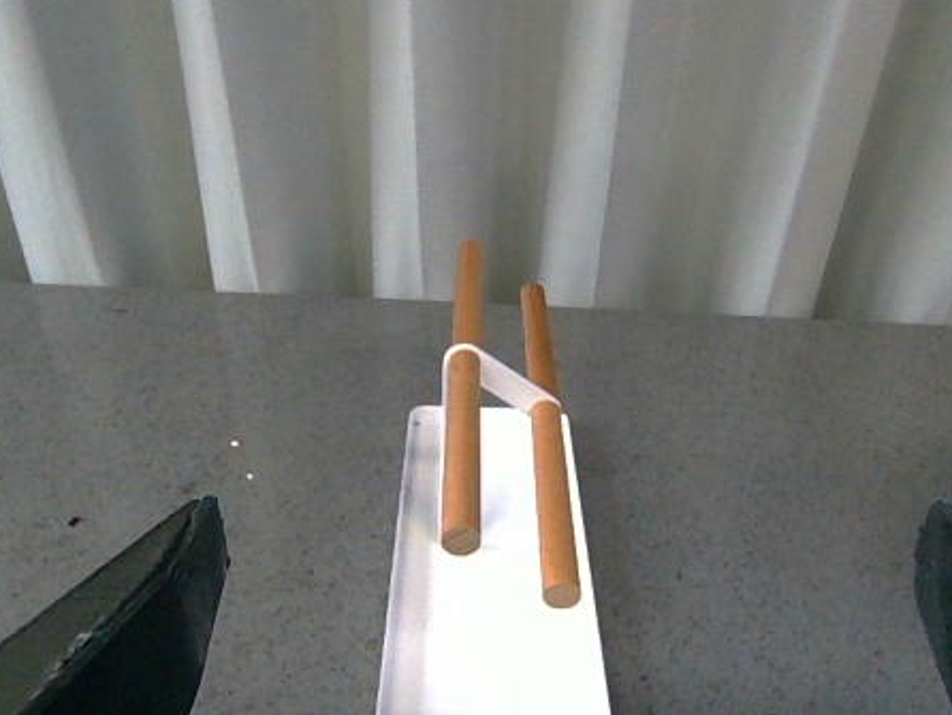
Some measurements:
Query: In the robot's wrist image, does the tool tip move up or down to aim at the white tray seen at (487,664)?
Result: Per the wrist feed, pointing the jaws at the white tray needs a move down.
Query: Along the approach axis only, how far from the fingertips to the white tray?
Result: The white tray lies ahead of the gripper tips, along the gripper axis, by 20.2 cm.
Query: From the jaws, how far left or right is the white tray?
Result: Centering the tool tip on the white tray calls for a sideways translation of 0.6 cm left.
